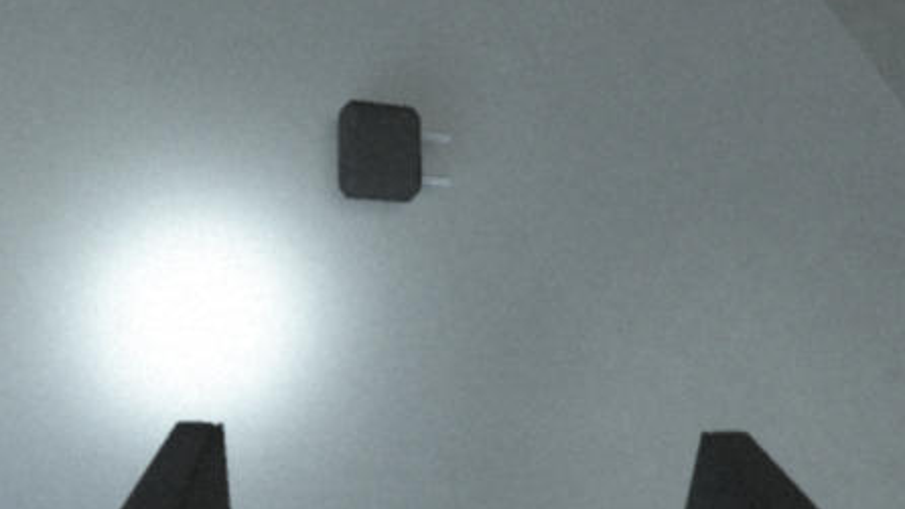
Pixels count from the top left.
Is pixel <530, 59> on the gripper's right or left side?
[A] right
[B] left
[A] right
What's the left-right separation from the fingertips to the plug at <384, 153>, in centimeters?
1.2 centimeters to the left
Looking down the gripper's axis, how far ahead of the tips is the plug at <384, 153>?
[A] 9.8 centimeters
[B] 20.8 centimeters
[B] 20.8 centimeters
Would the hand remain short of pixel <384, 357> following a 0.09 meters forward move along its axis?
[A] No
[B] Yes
[B] Yes
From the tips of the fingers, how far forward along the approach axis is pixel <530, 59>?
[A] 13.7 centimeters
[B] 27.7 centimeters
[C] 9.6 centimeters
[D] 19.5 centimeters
[B] 27.7 centimeters
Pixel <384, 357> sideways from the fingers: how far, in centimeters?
1.2 centimeters to the left
